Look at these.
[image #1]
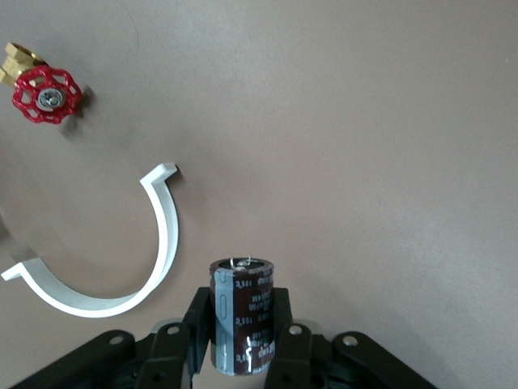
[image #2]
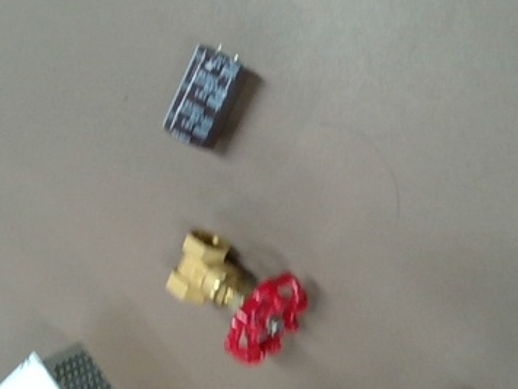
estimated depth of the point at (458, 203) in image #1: 10.0 inches
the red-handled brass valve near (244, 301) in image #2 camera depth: 11.1 inches
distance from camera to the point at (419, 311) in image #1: 10.6 inches
